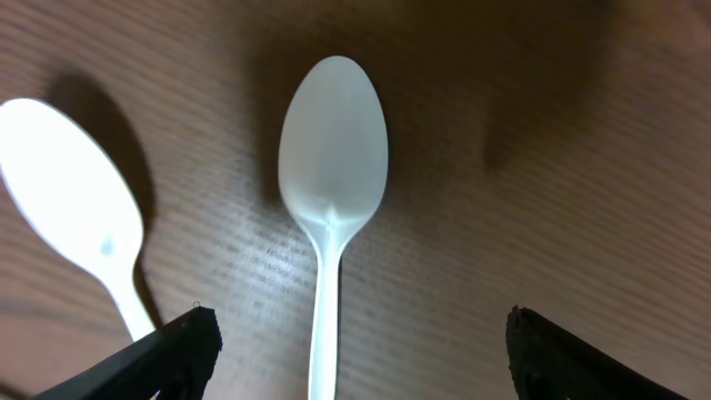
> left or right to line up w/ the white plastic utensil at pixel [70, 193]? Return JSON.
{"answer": "left"}
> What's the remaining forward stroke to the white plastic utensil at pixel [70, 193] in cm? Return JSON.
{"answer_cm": 3.9}
